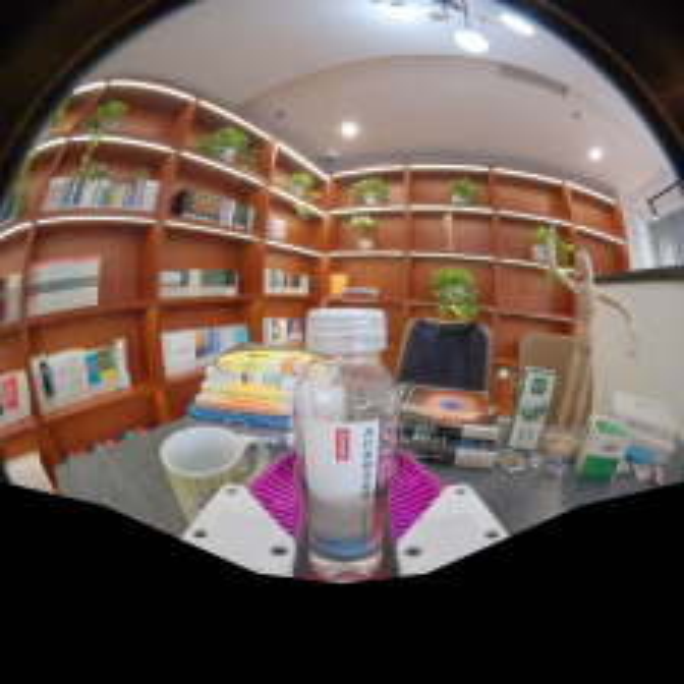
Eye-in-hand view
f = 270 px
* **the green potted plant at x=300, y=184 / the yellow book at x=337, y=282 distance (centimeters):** 102
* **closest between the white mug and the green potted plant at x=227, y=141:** white mug
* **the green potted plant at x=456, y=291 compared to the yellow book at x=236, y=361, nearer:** yellow book
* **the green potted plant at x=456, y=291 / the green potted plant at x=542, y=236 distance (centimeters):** 95
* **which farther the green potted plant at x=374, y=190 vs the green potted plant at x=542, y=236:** green potted plant at x=374, y=190
